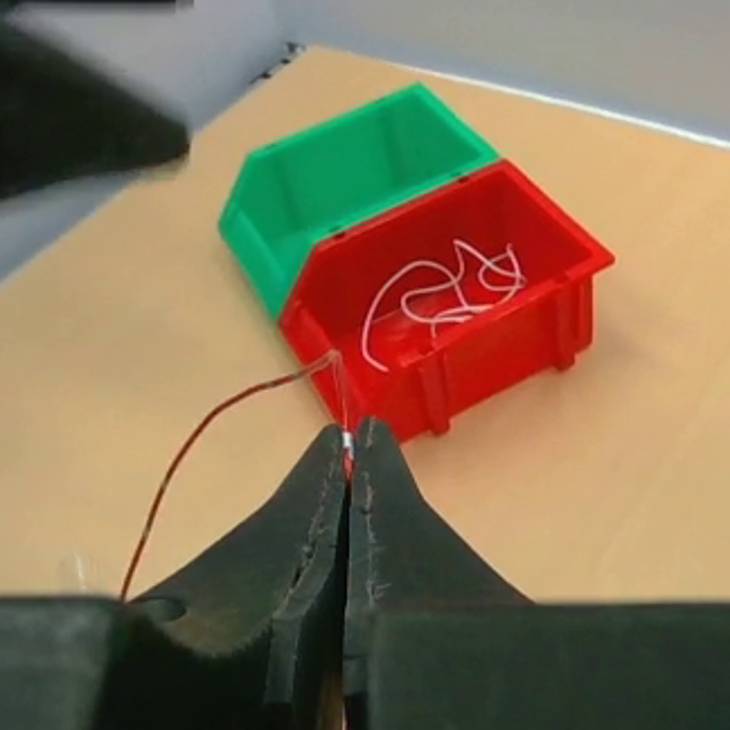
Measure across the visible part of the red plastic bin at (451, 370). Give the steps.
True span ≈ 13.1 cm
Edge pixels: (400, 205), (498, 390)
Apparent span = √((498 − 400)² + (390 − 205)²) = 209 px
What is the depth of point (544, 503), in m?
0.49
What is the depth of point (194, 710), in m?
0.04
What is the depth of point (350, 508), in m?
0.10
